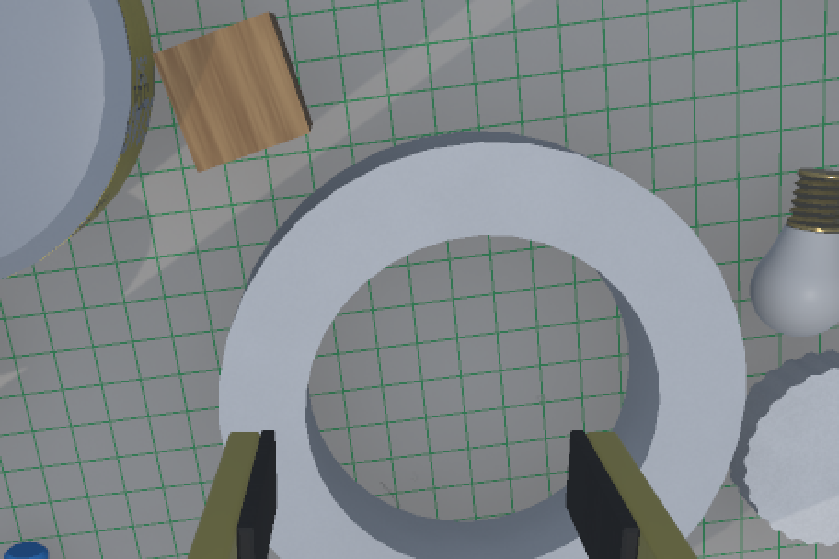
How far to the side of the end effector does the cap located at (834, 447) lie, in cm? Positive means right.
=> 9.9
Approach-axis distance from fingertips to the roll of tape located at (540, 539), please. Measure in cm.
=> 5.6
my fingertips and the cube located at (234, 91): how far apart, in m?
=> 0.083
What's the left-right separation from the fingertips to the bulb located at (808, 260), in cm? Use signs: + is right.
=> 8.4
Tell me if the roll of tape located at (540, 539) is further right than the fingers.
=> yes
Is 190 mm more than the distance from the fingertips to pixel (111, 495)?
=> yes
